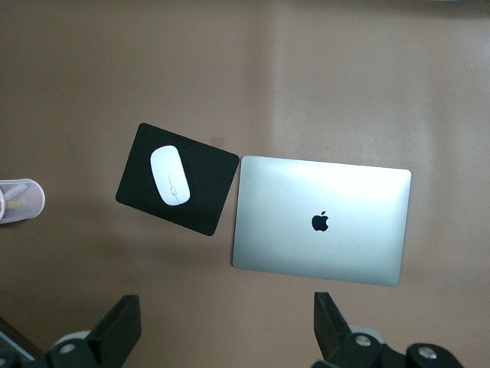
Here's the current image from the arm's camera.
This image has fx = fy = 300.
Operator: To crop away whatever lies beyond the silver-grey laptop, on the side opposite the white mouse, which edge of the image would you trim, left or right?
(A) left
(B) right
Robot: B
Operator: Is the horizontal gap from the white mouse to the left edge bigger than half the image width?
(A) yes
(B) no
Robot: B
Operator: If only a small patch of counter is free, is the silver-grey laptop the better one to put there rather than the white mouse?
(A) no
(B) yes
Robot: A
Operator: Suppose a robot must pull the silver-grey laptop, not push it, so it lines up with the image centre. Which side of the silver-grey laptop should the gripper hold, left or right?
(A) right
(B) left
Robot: B
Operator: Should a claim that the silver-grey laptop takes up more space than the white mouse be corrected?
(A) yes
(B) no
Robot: B
